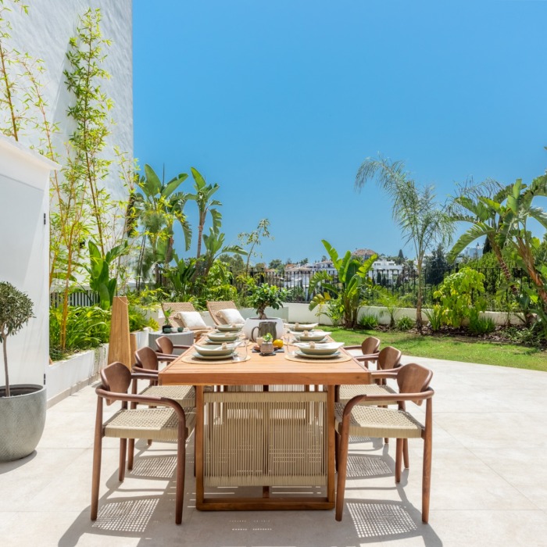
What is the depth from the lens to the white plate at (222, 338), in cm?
372.9
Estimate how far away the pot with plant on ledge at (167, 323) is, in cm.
663.1
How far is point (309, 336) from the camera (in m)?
3.79
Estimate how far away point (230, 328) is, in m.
4.38
